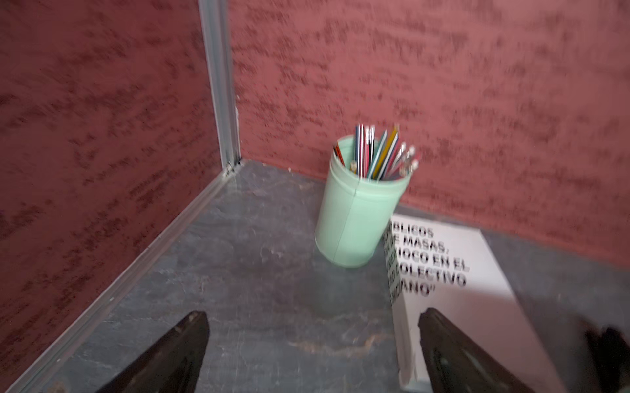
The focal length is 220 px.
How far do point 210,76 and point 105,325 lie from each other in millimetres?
385

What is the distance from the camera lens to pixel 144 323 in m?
0.255

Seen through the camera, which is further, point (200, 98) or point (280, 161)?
point (280, 161)

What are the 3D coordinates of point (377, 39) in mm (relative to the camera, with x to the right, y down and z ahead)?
(101, -227, 345)

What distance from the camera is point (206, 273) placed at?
0.307 m

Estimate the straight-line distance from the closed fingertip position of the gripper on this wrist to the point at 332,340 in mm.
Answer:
211

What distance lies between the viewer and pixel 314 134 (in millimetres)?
466

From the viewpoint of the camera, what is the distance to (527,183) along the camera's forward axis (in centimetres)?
41.4

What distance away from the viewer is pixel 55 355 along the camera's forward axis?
245mm

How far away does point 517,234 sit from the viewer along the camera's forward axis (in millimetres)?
479

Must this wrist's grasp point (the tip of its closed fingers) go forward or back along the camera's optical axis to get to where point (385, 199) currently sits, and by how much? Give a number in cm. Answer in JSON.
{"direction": "forward", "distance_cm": 16.6}

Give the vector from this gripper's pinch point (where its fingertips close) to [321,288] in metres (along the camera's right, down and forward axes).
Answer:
(0.012, 0.074, 0.220)

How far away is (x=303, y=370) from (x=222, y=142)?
1.417 ft

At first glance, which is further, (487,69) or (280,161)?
(280,161)

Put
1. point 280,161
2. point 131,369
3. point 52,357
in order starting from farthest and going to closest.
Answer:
point 280,161 > point 52,357 > point 131,369

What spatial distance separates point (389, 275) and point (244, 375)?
22.5 centimetres

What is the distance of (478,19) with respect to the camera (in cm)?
30.2

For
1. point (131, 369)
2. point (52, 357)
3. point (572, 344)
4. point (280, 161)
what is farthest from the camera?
point (280, 161)

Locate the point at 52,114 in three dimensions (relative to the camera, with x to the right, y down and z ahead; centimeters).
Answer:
(-25.4, -7.4, 21.5)

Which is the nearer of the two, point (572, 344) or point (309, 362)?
point (309, 362)

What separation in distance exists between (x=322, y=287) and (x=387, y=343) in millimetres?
102

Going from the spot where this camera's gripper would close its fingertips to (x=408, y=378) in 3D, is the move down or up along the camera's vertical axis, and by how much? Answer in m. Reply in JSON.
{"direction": "down", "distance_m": 0.127}

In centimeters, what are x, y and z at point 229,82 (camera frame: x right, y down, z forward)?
(-16.3, -20.7, 43.2)

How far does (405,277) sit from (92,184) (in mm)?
408

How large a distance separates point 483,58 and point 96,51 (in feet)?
1.616

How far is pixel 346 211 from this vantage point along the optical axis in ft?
0.922

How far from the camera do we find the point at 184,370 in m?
0.082
